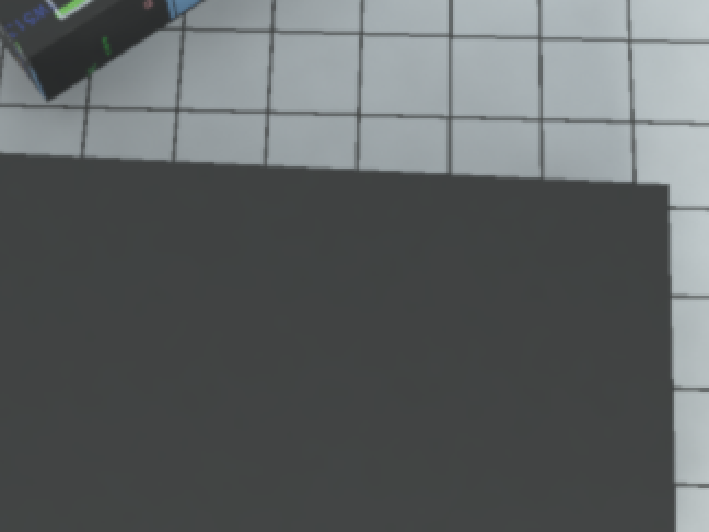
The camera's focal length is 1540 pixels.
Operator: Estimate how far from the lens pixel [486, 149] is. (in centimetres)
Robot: 57.3
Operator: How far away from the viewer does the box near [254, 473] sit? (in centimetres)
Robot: 47.0
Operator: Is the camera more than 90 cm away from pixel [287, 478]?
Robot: No
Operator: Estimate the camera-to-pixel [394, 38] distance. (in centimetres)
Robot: 58.8
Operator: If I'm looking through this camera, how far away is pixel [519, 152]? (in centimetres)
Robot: 57.3
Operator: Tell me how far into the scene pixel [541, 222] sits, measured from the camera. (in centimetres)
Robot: 49.7
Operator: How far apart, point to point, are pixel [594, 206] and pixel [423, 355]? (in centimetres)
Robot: 7.5
